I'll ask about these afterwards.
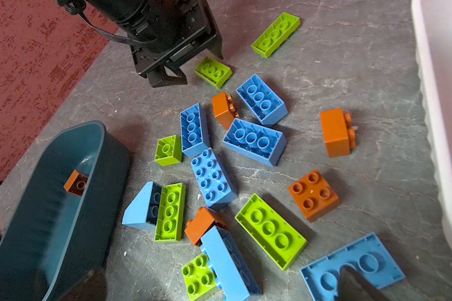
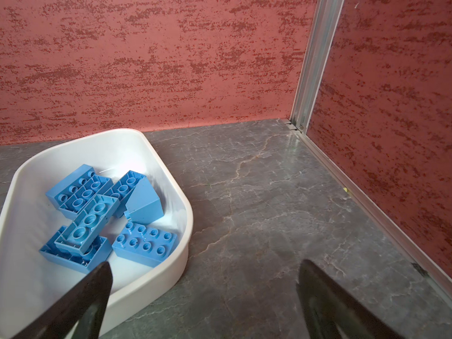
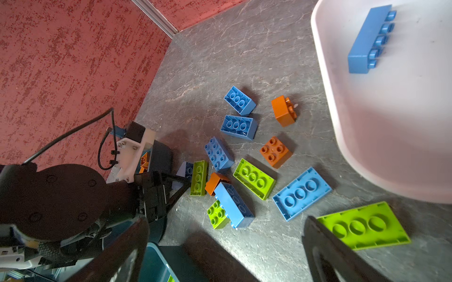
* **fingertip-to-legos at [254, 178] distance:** 0.159m
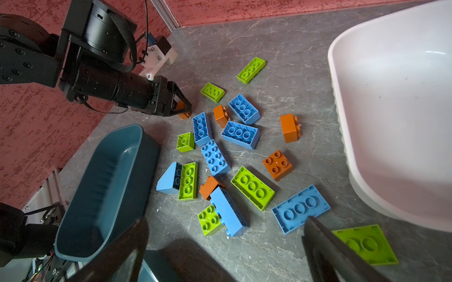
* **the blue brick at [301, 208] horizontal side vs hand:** right
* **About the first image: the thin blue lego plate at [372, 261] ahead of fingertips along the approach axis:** 0.059m
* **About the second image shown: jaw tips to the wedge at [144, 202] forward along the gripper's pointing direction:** 0.125m
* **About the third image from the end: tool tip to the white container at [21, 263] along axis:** 0.054m
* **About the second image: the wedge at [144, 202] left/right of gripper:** left
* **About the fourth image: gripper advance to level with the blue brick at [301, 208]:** 0.082m
